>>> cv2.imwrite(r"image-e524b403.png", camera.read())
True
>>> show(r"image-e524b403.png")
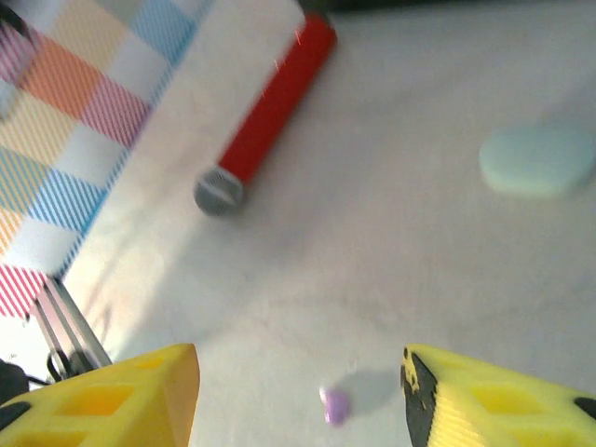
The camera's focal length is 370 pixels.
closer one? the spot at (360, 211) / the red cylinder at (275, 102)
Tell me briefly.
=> It looks like the spot at (360, 211) is nearer.
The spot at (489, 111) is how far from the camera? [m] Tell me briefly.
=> It's 0.267 meters away.
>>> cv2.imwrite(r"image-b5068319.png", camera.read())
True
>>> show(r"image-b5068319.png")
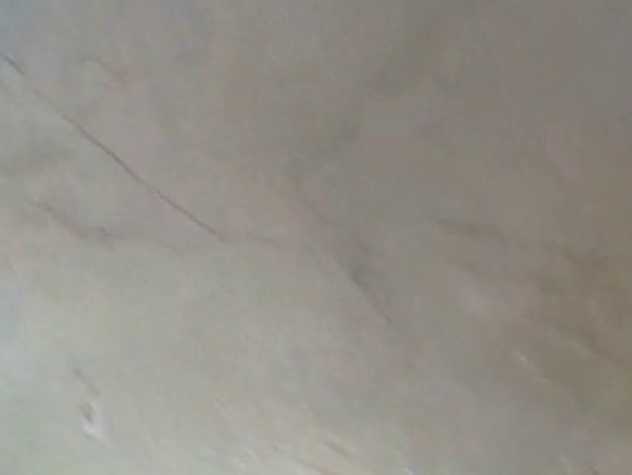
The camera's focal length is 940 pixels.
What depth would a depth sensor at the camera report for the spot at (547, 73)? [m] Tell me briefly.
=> Estimated at 0.090 meters.
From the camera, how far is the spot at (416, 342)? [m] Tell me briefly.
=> The camera is 0.112 meters from the spot at (416, 342).
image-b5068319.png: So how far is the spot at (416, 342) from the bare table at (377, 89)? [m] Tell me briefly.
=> That's roughly 0.030 meters.
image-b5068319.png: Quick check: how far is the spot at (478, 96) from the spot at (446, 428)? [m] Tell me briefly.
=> I get 0.041 meters.
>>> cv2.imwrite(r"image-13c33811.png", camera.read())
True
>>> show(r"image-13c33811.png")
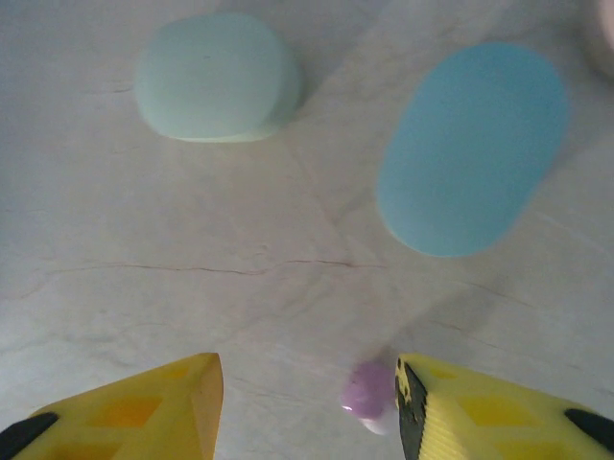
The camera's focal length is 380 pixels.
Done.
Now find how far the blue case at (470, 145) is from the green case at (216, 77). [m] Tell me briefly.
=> It's about 0.081 meters.
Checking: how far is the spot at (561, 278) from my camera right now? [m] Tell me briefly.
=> I'd say 0.119 meters.
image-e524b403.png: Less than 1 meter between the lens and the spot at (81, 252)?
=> Yep.
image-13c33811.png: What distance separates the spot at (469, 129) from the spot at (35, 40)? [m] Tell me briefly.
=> About 0.204 meters, straight-line.
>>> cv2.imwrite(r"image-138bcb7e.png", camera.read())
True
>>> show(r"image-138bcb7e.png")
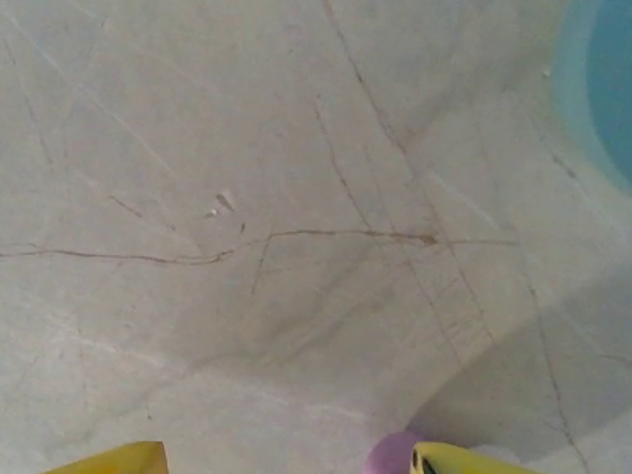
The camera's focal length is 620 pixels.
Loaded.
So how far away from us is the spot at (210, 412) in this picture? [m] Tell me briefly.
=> Close to 0.115 meters.
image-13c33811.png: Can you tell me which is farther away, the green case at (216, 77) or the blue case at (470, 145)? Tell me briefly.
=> The green case is the farther one.
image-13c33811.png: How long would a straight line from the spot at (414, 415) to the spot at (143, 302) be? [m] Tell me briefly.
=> Looks like 0.141 meters.
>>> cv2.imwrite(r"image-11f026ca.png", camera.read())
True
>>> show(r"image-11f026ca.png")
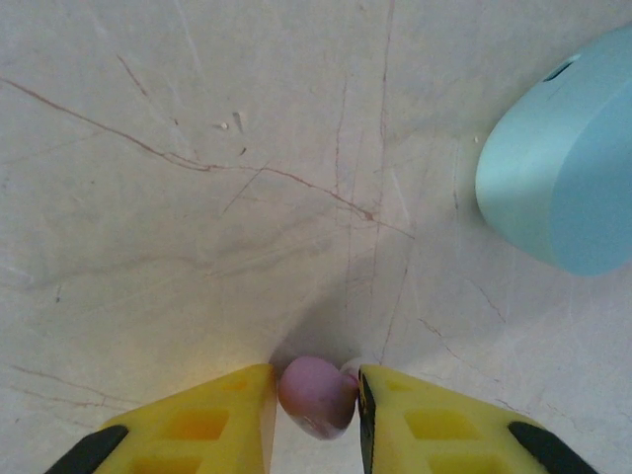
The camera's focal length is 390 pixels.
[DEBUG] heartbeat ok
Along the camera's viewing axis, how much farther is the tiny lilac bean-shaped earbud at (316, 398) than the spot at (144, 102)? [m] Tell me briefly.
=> 0.020 meters farther.
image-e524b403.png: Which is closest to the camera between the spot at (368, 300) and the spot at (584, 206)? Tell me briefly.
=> The spot at (584, 206), by the look of it.
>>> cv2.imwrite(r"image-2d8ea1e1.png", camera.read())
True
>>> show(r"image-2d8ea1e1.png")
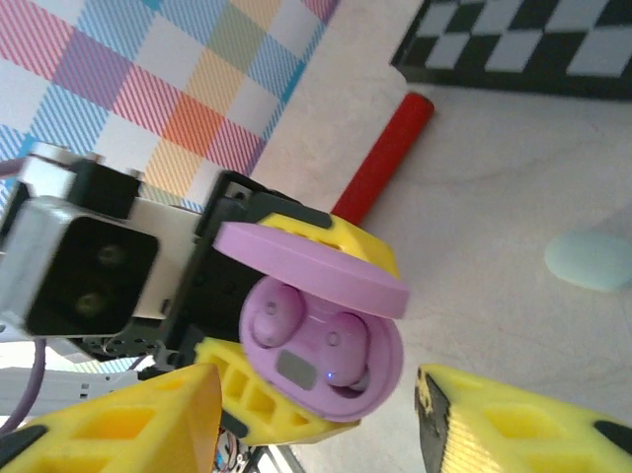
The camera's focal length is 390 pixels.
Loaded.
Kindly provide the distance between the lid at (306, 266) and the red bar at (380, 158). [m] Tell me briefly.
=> My estimate is 0.393 meters.
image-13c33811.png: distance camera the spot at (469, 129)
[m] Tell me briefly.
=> The spot at (469, 129) sits about 0.100 meters away.
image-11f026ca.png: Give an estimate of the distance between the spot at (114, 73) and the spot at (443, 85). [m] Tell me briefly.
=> I'd say 0.062 meters.
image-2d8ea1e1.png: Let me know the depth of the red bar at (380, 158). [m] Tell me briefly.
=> Estimated at 0.463 meters.
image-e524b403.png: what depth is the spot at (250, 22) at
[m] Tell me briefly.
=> It's about 0.524 meters away.
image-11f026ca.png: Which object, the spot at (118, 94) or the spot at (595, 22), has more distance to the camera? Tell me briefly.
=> The spot at (595, 22) lies farther out.
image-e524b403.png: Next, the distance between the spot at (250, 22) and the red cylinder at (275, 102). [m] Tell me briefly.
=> Approximately 0.230 meters.
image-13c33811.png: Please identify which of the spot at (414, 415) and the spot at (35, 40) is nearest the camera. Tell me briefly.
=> The spot at (414, 415) is nearer.
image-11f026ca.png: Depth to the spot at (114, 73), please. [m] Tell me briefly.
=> 0.061 meters from the camera.
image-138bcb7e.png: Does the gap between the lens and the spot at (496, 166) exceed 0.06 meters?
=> Yep.
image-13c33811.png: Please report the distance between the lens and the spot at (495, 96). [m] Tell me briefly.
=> 0.097 meters, roughly.
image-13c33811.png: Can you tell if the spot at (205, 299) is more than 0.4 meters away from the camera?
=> Nope.
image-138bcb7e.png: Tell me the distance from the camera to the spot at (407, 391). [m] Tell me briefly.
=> About 0.110 meters.
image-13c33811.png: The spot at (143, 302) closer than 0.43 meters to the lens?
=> Yep.
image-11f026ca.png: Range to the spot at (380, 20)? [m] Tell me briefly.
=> About 0.072 meters.
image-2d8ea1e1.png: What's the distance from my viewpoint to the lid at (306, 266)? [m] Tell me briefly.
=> I'd say 0.093 meters.
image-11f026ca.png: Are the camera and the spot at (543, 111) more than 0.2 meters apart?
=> Nope.
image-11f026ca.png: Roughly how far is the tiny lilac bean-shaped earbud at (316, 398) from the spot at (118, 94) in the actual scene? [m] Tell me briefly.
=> roughly 0.070 meters
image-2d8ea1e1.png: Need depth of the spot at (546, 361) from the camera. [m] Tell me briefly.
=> 0.306 meters from the camera.
